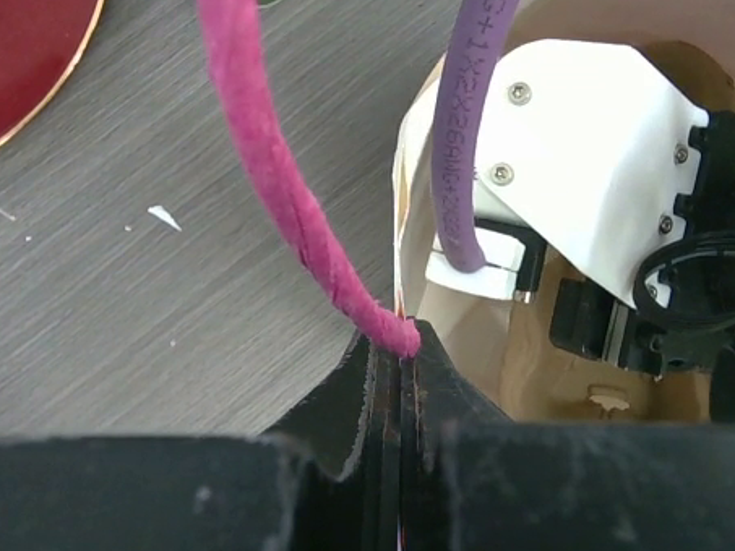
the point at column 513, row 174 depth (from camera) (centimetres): 14.9
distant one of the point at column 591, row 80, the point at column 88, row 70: point at column 88, row 70
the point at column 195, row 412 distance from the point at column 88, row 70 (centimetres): 21.1
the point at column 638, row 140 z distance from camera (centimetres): 15.5
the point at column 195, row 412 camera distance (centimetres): 39.6
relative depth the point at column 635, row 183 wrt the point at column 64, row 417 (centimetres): -23.2
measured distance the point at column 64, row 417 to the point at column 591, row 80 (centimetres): 36.0
